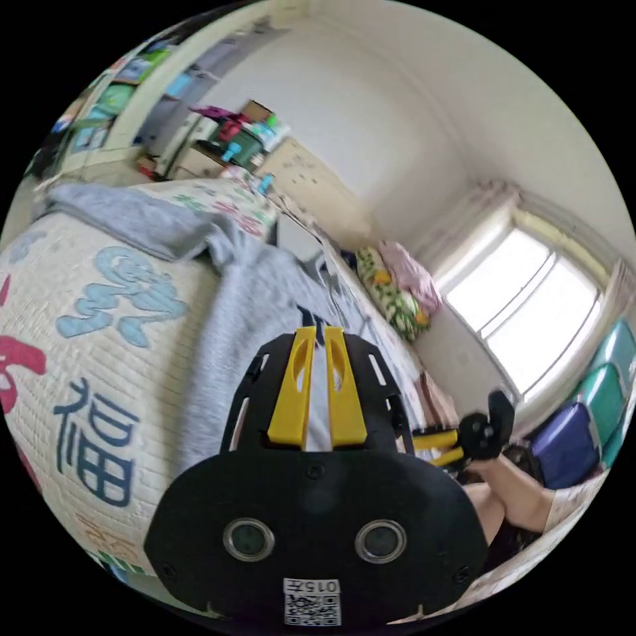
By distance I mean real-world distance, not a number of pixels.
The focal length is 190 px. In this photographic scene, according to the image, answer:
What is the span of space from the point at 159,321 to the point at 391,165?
284.1 cm

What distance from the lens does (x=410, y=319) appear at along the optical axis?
5.483ft

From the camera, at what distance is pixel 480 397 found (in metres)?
1.166

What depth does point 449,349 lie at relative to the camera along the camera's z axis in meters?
1.579

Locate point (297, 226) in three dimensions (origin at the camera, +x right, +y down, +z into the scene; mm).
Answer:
(-192, -786, 1363)

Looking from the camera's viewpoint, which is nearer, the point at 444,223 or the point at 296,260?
the point at 296,260

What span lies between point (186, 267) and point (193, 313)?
111 millimetres

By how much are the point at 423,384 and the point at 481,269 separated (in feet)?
6.626

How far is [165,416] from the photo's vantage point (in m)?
0.136

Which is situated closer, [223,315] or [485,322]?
[223,315]

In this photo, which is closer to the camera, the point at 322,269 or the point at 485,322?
the point at 322,269

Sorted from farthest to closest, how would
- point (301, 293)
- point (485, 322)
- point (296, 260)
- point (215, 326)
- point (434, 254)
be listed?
point (434, 254)
point (485, 322)
point (296, 260)
point (301, 293)
point (215, 326)

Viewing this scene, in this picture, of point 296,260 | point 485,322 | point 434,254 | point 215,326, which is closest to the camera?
point 215,326

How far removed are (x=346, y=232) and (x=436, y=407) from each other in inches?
87.91

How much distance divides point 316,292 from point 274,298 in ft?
0.742

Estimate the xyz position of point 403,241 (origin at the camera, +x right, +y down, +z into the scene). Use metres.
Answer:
(1.250, -1.269, 2.519)

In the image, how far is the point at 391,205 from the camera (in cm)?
215.7

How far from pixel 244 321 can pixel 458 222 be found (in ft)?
9.324

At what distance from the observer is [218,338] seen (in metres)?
0.241

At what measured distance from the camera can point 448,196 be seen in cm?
204.4

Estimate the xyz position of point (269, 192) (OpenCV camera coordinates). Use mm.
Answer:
(-489, -1264, 1481)

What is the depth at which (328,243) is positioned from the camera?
6.837 feet

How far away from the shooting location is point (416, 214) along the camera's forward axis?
2246 mm
